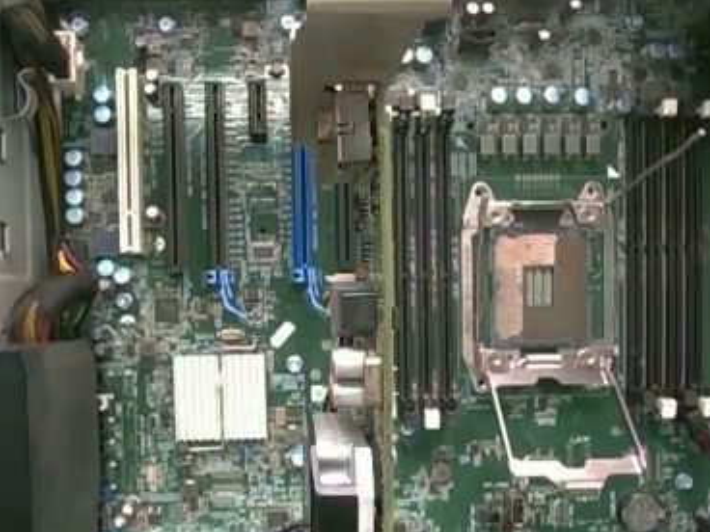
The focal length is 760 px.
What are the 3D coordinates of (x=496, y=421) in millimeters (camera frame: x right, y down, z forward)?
(70, 77, 376)

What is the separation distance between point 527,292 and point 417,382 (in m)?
0.070

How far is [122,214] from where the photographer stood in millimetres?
350

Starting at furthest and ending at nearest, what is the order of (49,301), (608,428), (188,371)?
(608,428) > (188,371) > (49,301)

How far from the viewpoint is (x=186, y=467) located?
36.0 centimetres

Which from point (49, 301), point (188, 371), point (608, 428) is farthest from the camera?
point (608, 428)

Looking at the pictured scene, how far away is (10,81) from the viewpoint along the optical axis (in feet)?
1.045

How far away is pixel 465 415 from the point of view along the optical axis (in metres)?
0.375

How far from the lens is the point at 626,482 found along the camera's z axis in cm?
38.1

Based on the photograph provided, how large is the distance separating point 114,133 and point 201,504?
0.184m

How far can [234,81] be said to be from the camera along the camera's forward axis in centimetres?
37.3

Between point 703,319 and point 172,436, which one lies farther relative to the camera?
point 703,319

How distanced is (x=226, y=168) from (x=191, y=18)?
7.5 cm

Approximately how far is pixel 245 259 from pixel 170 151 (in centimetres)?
6.3

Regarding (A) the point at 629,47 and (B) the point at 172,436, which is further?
(A) the point at 629,47

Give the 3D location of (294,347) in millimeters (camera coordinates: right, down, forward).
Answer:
(-30, 40, 368)

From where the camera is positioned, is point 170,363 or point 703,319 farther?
point 703,319

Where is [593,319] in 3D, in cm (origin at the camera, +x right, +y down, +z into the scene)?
(11.7, 2.7, 38.3)

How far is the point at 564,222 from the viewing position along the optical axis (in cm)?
38.3

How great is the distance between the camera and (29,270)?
33.1cm

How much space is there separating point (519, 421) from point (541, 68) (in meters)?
0.174

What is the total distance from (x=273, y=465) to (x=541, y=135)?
0.208 metres

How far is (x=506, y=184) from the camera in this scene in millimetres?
383
